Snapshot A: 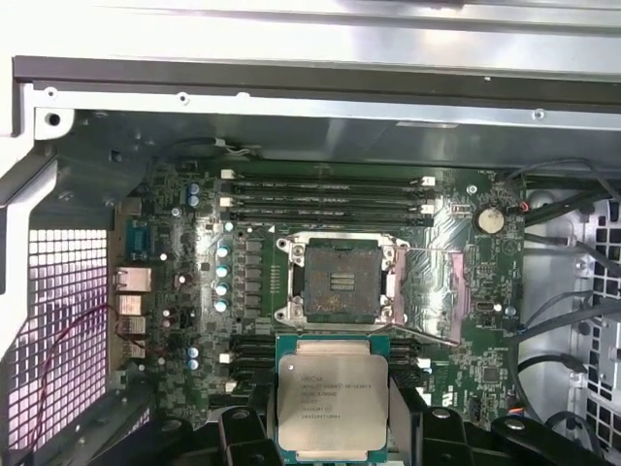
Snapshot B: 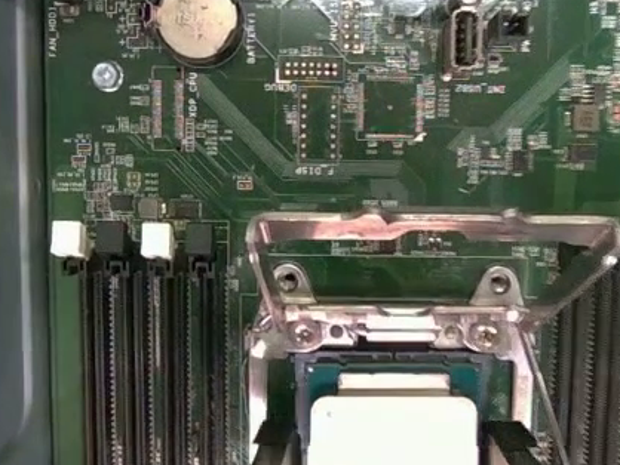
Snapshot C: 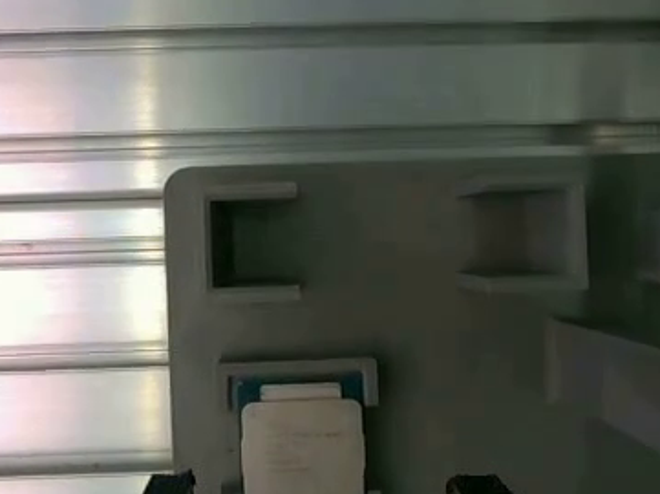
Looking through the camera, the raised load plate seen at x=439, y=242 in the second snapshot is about 15.5 centimeters away.
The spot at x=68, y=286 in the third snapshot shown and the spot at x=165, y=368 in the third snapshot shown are 4.8 centimeters apart.
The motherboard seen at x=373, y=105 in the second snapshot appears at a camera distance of 15.2 centimeters.
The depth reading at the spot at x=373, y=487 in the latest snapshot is 26.8 centimeters.
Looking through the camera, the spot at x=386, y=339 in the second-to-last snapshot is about 15.2 centimeters away.
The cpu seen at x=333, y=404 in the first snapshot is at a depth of 14.5 centimeters.
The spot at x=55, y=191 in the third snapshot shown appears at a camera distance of 26.7 centimeters.
